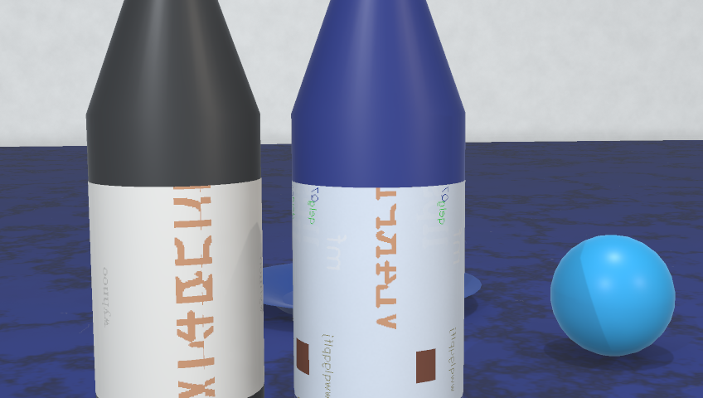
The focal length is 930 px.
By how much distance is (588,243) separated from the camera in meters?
0.507

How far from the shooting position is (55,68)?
2.736 meters

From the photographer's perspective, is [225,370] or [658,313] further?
[658,313]

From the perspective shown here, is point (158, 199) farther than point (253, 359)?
No

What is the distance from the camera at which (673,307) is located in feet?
1.636

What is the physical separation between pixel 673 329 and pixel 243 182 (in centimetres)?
36.0

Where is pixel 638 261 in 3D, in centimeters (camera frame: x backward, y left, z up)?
(-48.9, -15.2, -3.3)

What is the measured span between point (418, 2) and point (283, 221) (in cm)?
77.8

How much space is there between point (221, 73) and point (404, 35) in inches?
2.45

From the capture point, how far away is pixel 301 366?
0.316m

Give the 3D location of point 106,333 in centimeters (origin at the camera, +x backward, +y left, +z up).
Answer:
(-31.2, 8.3, -4.5)

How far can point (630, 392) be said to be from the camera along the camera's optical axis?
45.0 centimetres

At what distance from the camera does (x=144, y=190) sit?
29.9cm

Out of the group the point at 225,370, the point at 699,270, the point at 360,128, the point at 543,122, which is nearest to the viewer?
the point at 360,128

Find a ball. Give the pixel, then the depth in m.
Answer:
(613, 295), 0.482 m

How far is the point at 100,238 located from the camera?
0.310m

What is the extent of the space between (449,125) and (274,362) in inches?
9.58

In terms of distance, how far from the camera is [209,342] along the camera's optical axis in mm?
308
